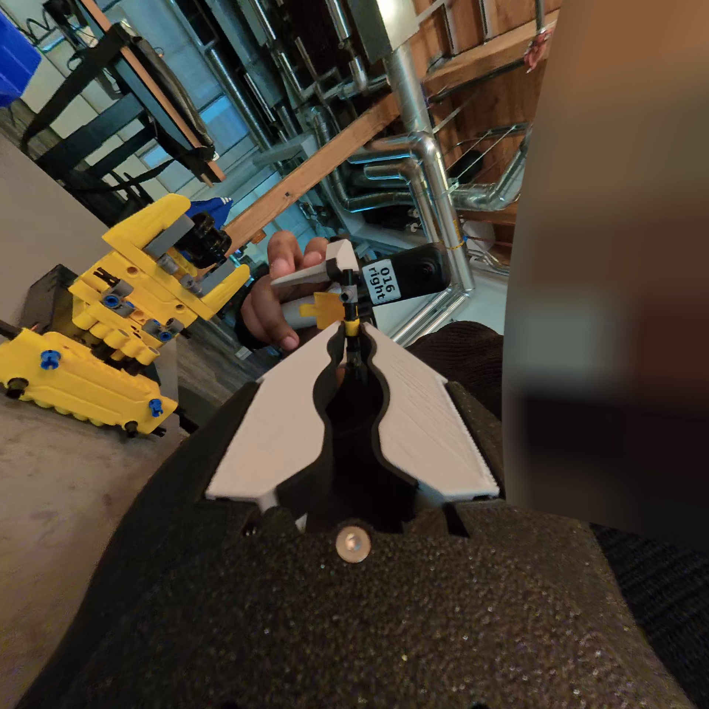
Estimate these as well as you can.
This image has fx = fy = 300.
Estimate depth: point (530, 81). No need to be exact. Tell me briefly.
About 2.3 meters.
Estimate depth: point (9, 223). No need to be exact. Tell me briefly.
About 0.2 meters.
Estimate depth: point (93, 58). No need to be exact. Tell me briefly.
About 1.0 meters.
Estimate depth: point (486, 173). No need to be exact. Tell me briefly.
About 3.1 meters.
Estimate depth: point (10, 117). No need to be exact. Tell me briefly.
About 3.2 meters.
